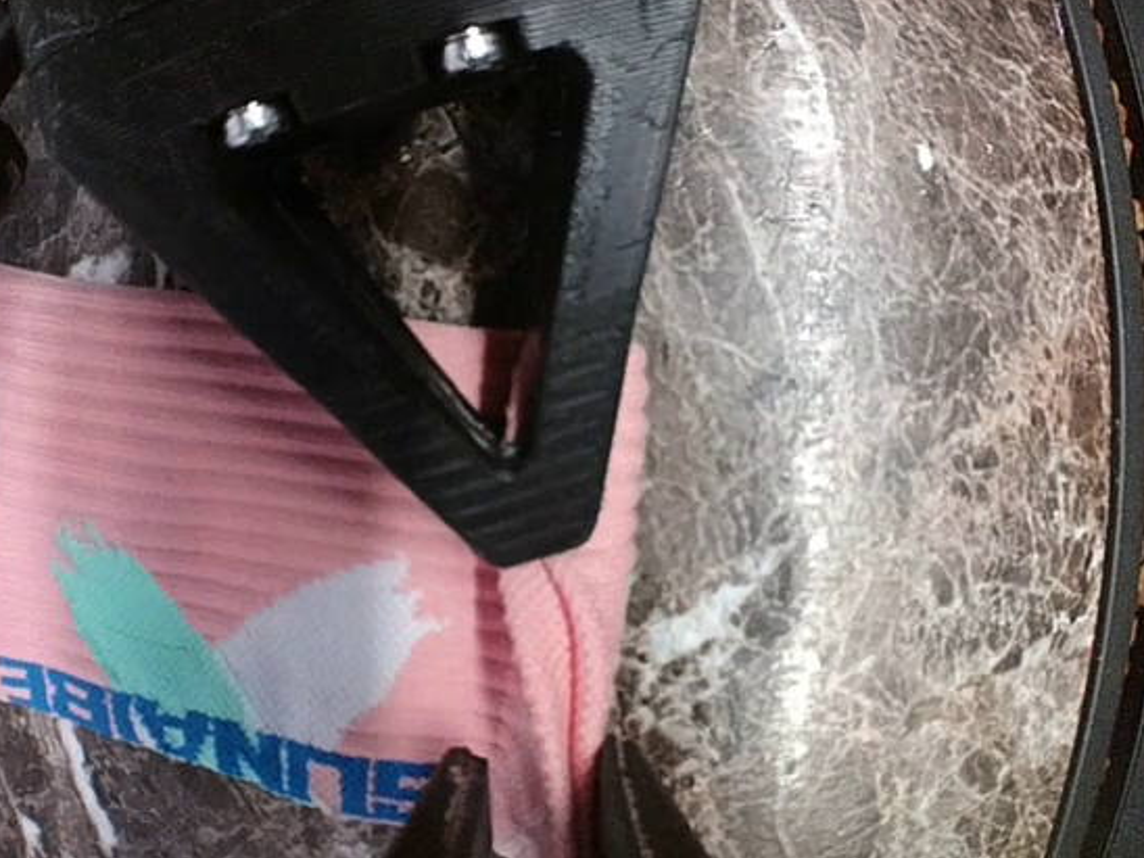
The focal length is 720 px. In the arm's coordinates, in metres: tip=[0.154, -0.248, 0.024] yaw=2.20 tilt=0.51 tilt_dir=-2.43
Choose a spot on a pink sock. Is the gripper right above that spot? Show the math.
Pink sock: pixel (134, 537)
Spot straight below the gripper: (545, 771)
Error right in the picture ≈ -0.067 m
Error up in the picture ≈ 0.032 m
Picture right, in the arm's axes = (cos(yaw), sin(yaw)) = (cos(2.20), sin(2.20)) = (-0.589, 0.808)
Picture up, in the arm's axes = (-sin(yaw), cos(yaw)) = (-0.808, -0.589)
Move = error right × picture right + error up × picture up = -0.067 × (-0.589, 0.808) + 0.032 × (-0.808, -0.589) = (0.014, -0.073) m
Target = tip + move = (0.154, -0.248) + (0.014, -0.073) = (0.168, -0.321) m
Distance to move = √(0.014² + (-0.073)²) = 0.074 m
Lined up (within 0.02 m)? 0.074 ≥ 0.02, so no
